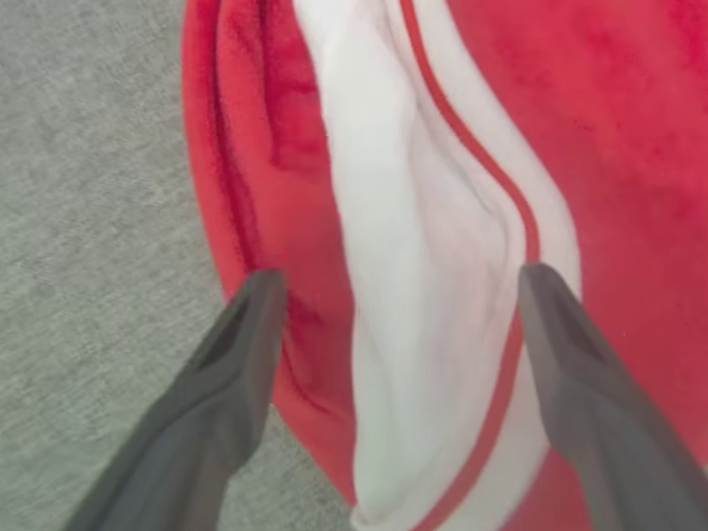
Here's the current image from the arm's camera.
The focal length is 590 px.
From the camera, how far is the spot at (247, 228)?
roughly 13.6 centimetres
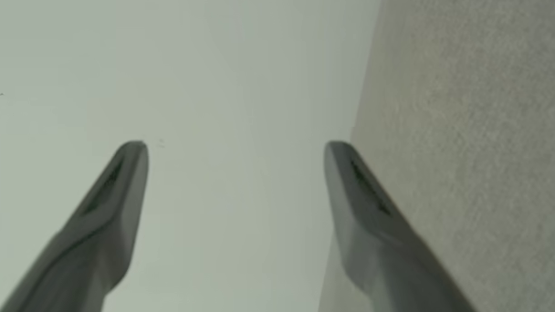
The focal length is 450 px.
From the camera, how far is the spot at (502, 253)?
roughly 21.5 centimetres
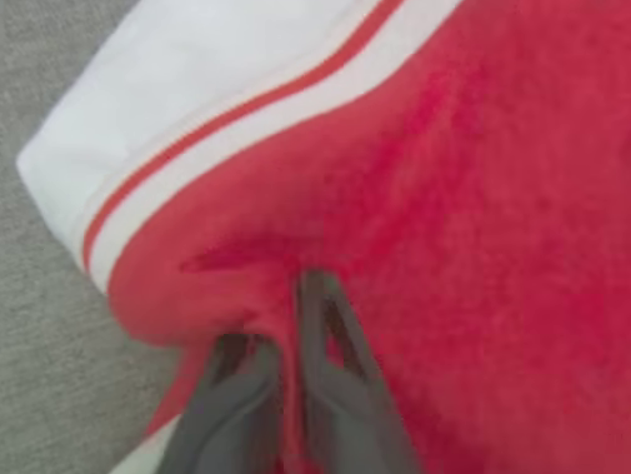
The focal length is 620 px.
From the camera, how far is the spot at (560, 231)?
roughly 14.7 centimetres
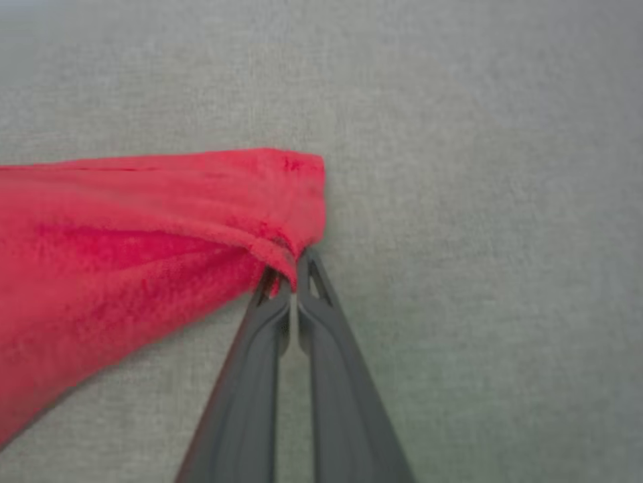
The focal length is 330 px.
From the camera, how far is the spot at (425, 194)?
roughly 15.6 centimetres
